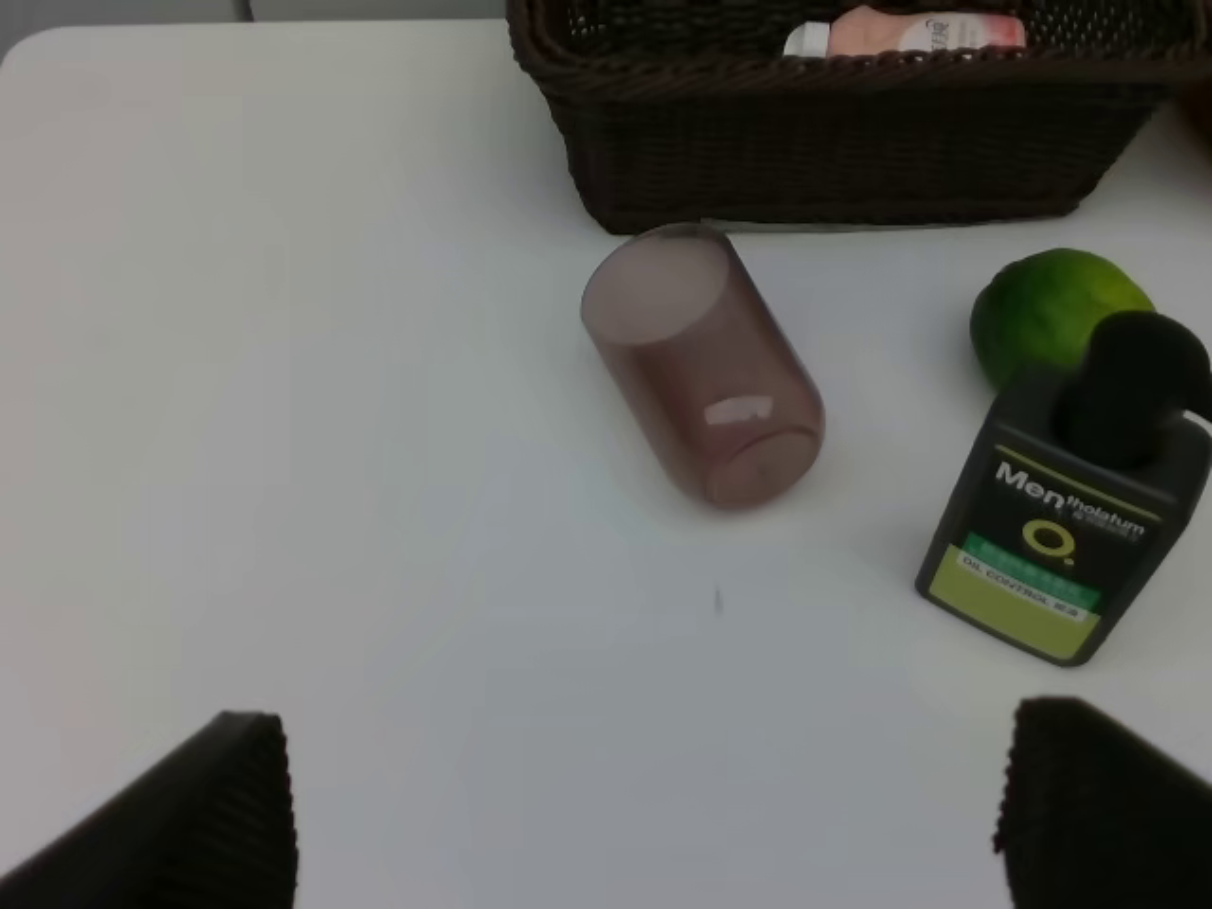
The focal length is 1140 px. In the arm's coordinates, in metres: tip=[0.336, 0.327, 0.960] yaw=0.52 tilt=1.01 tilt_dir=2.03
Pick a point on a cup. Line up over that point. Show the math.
Cup: at (705, 392)
Spot straight below the gripper: below the image
Offset right in the image ~ 0.048 m
Offset up in the image ~ 0.205 m
Image right, in the arm's axes = (cos(yaw), sin(yaw)) = (cos(0.52), sin(0.52)) = (0.868, 0.497)
Image up, in the arm's axes = (-sin(yaw), cos(yaw)) = (-0.497, 0.868)
Move = offset right * image right + offset up * image up = 0.048 * (0.868, 0.497) + 0.205 * (-0.497, 0.868) = (-0.060, 0.202) m
Target = tip + move = (0.336, 0.327) + (-0.060, 0.202) = (0.276, 0.529) m
Length of the move = sqrt((-0.060)**2 + 0.202**2) = 0.211 m
Lined up before moving (within 0.02 m)? 0.211 >= 0.02, so no
